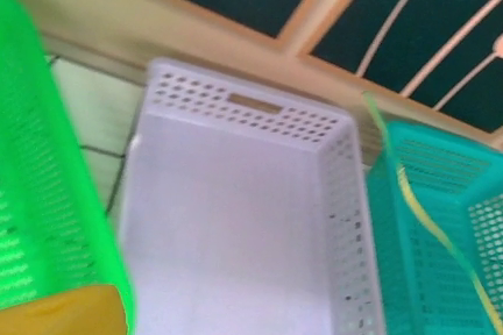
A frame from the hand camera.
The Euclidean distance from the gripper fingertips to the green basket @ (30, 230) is 395 millimetres.
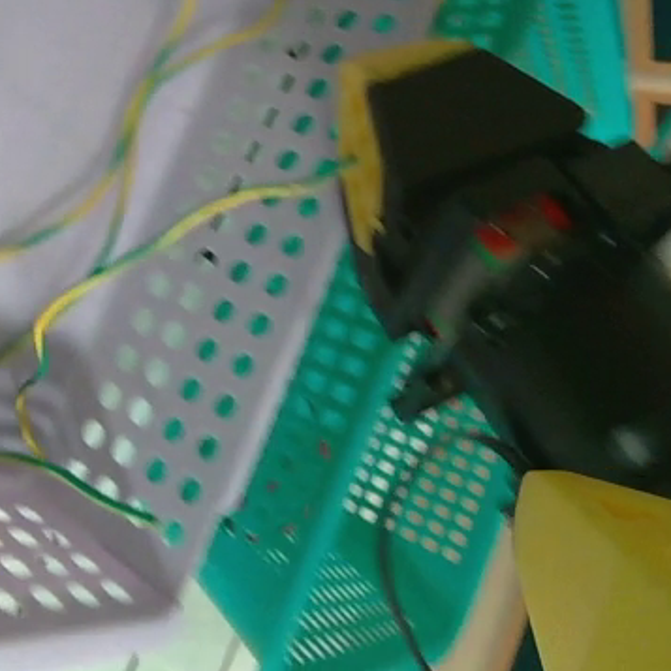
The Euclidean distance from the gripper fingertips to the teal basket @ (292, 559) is 173 millimetres.
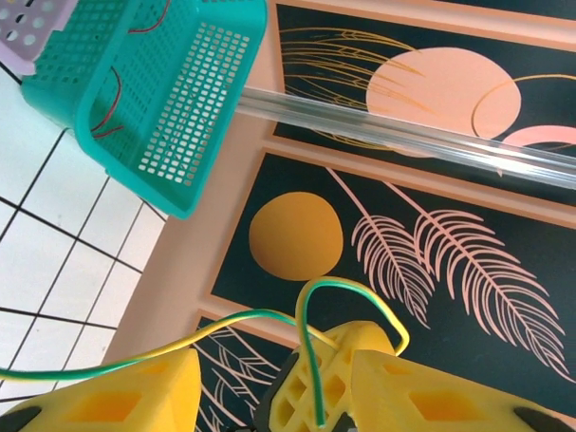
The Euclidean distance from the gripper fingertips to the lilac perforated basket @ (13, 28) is 313 millimetres.
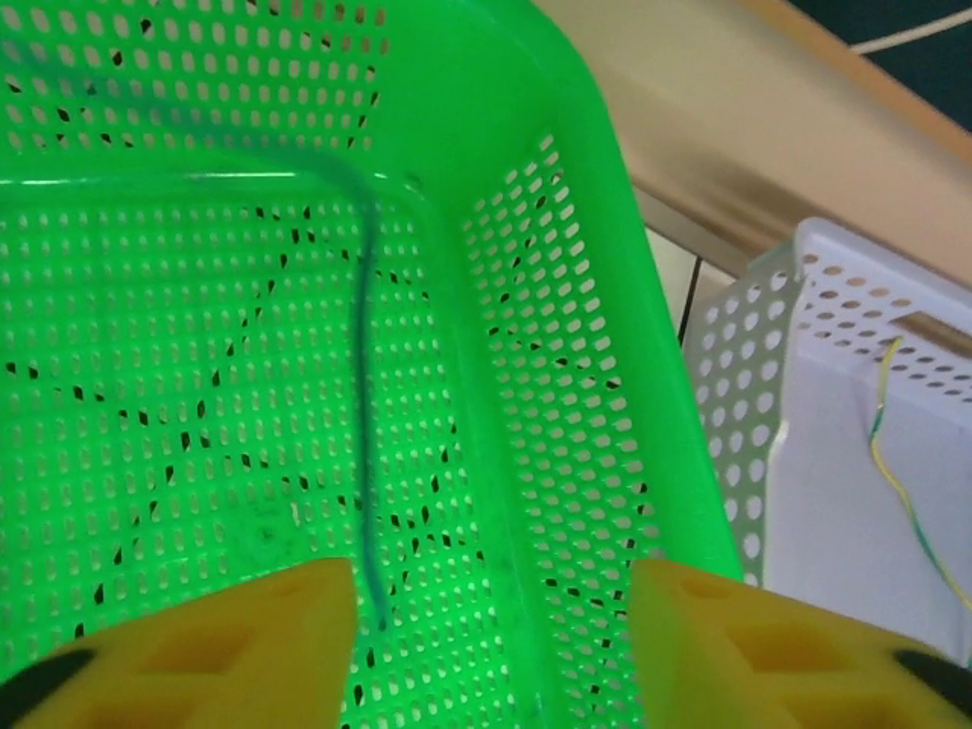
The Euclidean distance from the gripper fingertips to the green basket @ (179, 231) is 216 millimetres.
